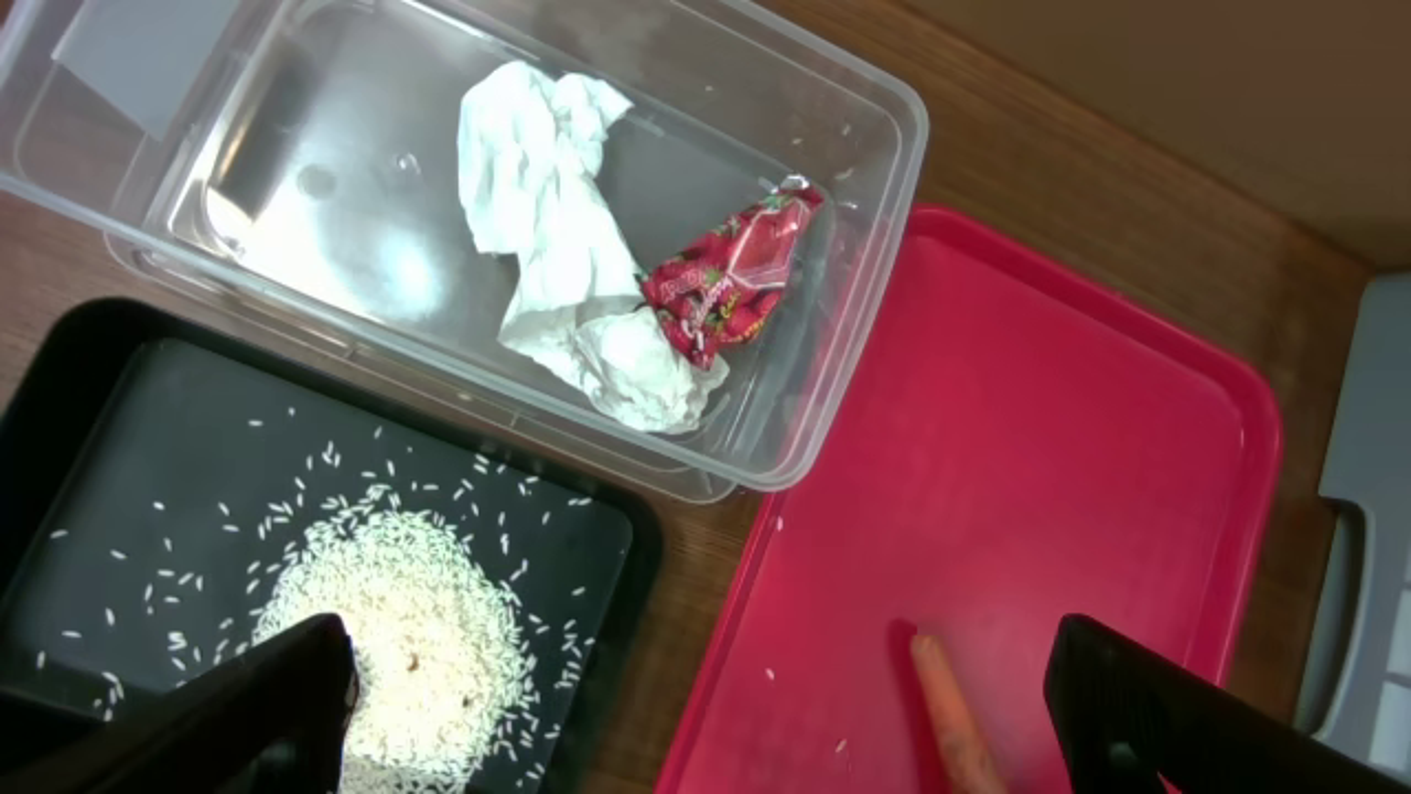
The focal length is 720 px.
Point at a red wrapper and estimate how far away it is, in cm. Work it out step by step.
Pixel: (713, 290)
Edges: (717, 228), (772, 308)
Apparent size = √((772 - 717)² + (308 - 228)²) = 97 px
Real size ≈ 5.0 cm
Depth = focal length · real size / apparent size = 720 · 5.0 / 97 = 37.1 cm
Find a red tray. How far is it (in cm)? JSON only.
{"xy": [1037, 486], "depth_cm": 41.5}
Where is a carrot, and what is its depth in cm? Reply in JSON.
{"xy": [962, 748], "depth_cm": 36.5}
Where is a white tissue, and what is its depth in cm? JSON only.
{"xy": [536, 122], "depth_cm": 33.4}
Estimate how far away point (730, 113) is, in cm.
37.8
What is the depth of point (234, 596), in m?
0.32
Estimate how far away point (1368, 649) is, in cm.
40.4
